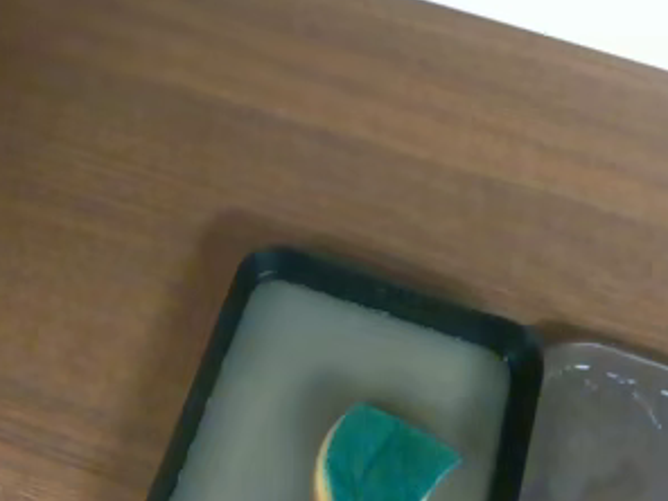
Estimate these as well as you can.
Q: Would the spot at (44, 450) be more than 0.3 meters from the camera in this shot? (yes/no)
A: Yes.
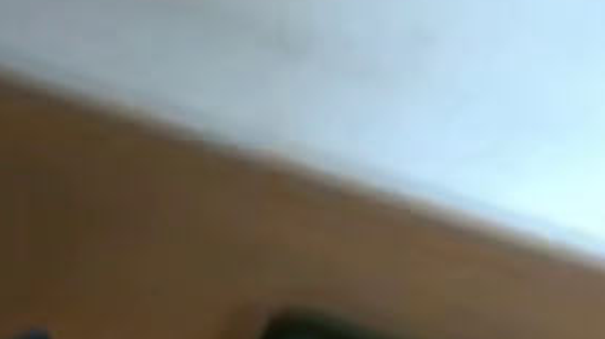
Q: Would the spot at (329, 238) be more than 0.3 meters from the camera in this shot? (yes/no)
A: Yes.
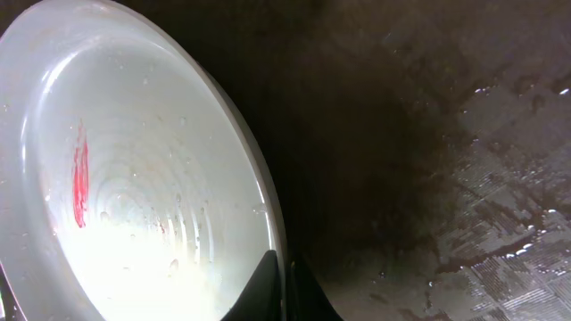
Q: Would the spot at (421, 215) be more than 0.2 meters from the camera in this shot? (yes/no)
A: No.
